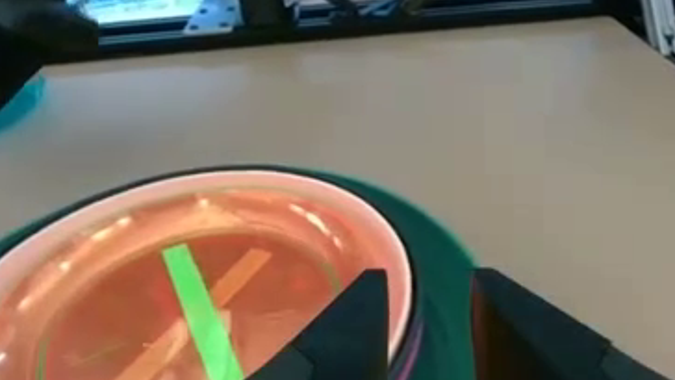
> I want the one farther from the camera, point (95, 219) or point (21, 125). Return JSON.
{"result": "point (21, 125)"}
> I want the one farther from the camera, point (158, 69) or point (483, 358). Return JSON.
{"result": "point (158, 69)"}
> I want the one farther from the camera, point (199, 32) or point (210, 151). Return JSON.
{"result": "point (199, 32)"}
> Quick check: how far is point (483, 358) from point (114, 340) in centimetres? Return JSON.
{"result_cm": 19.2}
